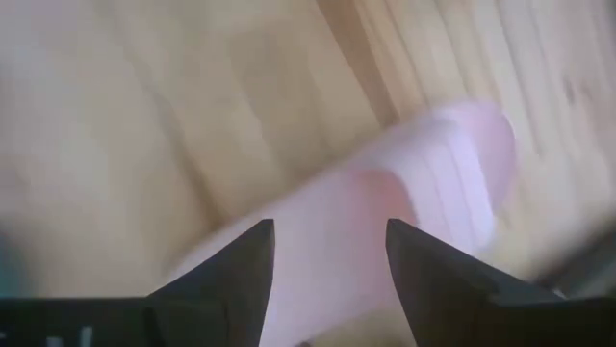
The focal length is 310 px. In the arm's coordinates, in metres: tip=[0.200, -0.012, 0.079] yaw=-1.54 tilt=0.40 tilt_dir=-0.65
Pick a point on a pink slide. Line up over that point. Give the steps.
Pink slide: pixel (428, 177)
Spot straight below the gripper: (285, 195)
Gap right in the picture: about 0.103 m
Gap up in the picture: about 0.010 m
Picture right, in the arm's axes = (cos(yaw), sin(yaw)) = (cos(-1.54), sin(-1.54)) = (0.031, -1.000)
Picture up, in the arm's axes = (-sin(yaw), cos(yaw)) = (1.000, 0.031)
Move = gap right * picture right + gap up * picture up = 0.103 * (0.031, -1.000) + 0.010 * (1.000, 0.031) = (0.013, -0.103) m
Goal = tip + move = (0.200, -0.012) + (0.013, -0.103) = (0.213, -0.115) m
Distance to move = sqrt(0.013^2 + (-0.103)^2) = 0.104 m
Lined up already (within 0.02 m)? 0.104 >= 0.02, so no
